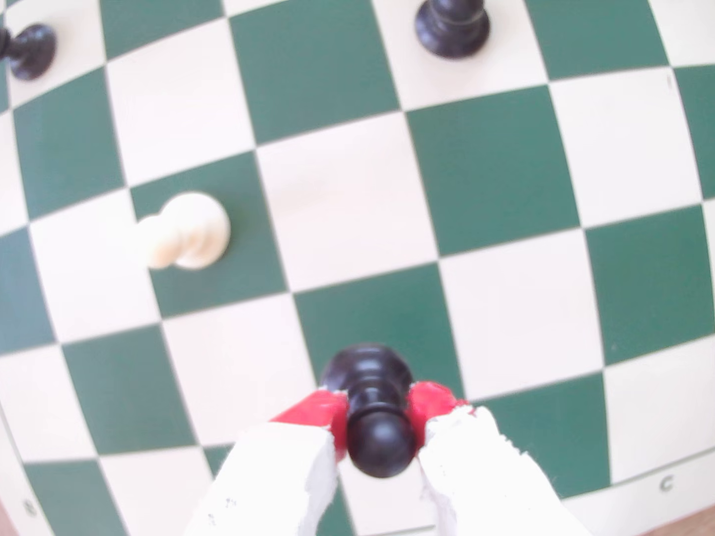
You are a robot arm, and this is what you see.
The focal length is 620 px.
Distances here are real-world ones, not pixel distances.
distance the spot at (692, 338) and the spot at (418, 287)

Looks like 7.7 centimetres.

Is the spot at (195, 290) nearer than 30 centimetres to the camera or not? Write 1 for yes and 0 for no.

1

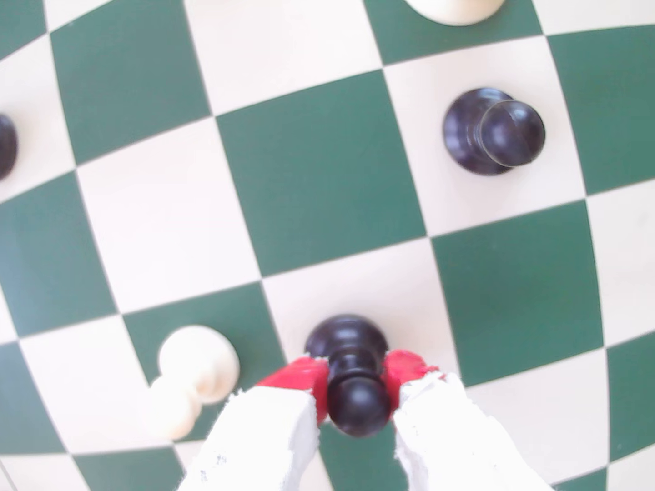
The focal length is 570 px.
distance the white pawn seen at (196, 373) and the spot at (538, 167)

Looks like 8.5 centimetres.

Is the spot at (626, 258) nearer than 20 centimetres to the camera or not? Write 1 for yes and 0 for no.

1

